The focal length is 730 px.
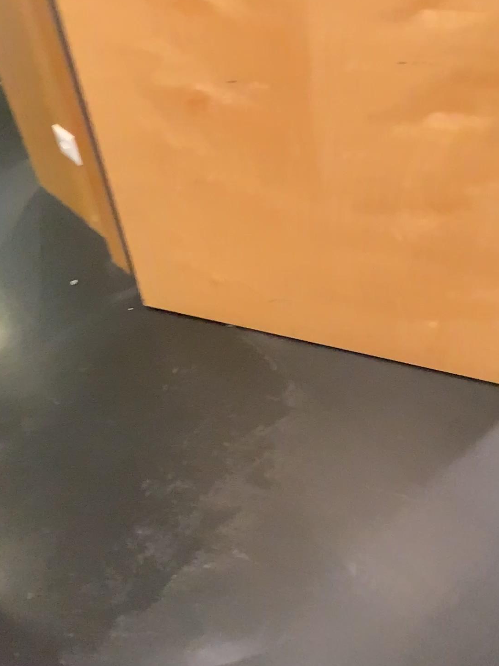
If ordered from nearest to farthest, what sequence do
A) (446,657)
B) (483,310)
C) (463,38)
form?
(463,38) → (446,657) → (483,310)

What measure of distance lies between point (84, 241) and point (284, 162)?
2.90 ft

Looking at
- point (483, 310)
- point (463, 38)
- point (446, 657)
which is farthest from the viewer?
point (483, 310)

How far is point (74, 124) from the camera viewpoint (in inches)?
66.7

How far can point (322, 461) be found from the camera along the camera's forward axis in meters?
1.52

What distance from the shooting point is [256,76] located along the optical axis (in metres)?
1.24

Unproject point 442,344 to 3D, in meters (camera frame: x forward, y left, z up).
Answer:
(1.58, -0.41, -0.02)

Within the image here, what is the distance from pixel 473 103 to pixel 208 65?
1.48 ft

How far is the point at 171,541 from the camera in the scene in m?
1.43

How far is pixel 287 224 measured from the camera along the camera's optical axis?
4.84 ft

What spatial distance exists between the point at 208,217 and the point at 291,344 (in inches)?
15.1

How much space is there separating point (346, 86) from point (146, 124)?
417 mm

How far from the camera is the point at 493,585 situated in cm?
133

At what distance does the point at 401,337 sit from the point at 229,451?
0.45 meters

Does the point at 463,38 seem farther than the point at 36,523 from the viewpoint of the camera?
No

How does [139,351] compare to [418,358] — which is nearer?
[418,358]

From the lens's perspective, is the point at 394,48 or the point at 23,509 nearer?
the point at 394,48

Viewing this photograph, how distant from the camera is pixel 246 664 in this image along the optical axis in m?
1.27

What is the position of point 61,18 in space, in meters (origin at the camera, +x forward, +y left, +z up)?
(1.28, 0.34, 0.57)

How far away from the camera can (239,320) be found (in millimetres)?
1760

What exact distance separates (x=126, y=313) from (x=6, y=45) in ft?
2.47

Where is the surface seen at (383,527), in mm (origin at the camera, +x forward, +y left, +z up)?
(1417, -255, -367)

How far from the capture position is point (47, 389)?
5.62 feet
